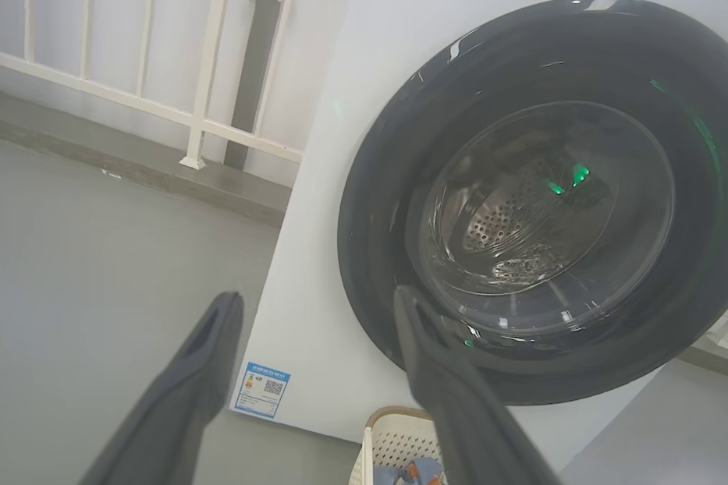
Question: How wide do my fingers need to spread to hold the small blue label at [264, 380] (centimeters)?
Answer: 6.6 cm

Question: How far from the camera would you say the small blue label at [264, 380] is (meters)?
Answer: 0.590 m

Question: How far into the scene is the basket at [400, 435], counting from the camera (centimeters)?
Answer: 61.0 cm

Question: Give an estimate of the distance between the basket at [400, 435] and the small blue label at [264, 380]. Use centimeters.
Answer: 23.3 cm

